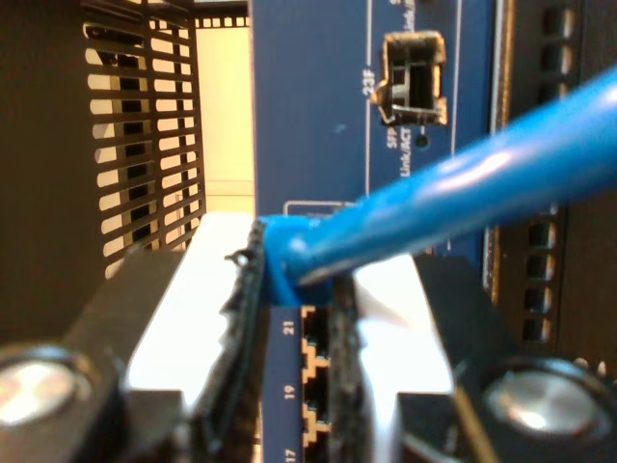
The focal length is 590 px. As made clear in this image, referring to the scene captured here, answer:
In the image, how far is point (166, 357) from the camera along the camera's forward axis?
0.07 metres

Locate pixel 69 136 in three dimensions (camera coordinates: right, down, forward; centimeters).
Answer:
(-13.0, -4.9, 31.3)

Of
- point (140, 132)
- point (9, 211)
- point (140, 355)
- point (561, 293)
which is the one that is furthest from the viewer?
point (140, 132)

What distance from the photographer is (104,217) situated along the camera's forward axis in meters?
0.35

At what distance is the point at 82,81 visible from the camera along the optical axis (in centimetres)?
32.4

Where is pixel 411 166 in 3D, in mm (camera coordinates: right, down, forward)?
(18, -12, 109)

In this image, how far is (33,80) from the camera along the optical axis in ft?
0.93

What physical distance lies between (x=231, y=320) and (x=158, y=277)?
16 millimetres

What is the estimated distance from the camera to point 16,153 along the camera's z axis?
0.27 meters

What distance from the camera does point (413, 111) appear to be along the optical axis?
10.6 cm

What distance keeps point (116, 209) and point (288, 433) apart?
0.27m

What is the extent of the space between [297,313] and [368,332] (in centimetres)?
4.5

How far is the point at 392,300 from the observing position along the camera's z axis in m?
0.08

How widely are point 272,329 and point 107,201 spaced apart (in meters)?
0.26

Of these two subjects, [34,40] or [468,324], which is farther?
[34,40]

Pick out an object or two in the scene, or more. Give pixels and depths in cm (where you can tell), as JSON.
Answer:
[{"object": "cable", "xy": [438, 198]}, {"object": "numbered ports", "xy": [314, 358], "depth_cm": 12.0}, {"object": "blue switch", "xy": [328, 117], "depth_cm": 10.9}]

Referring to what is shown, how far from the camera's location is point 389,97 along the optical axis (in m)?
0.11

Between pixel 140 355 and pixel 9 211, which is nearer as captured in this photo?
pixel 140 355
